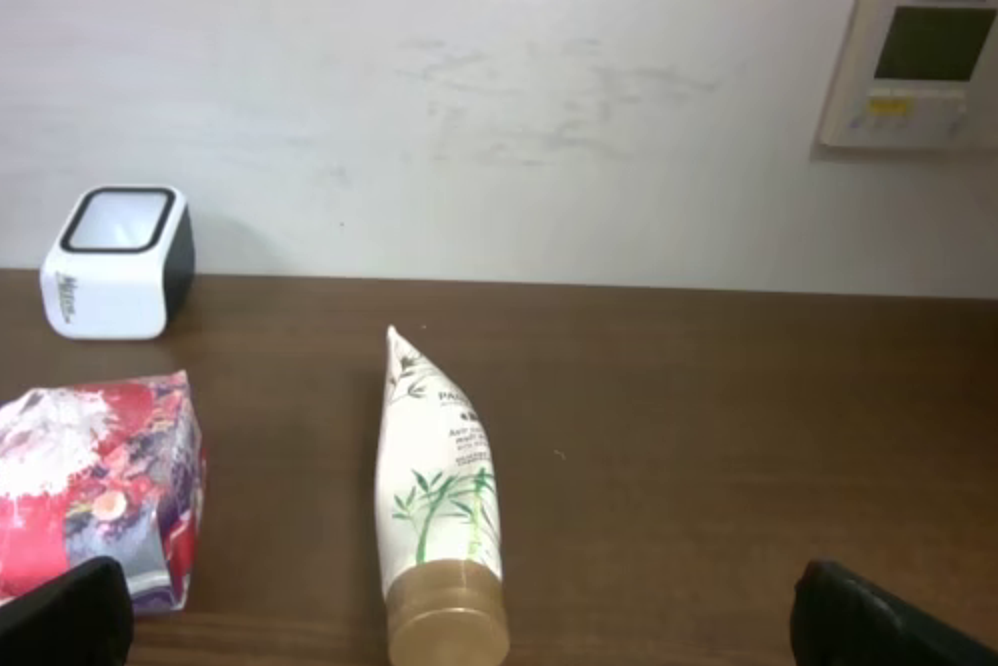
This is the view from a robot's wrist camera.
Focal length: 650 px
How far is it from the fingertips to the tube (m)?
0.201 metres
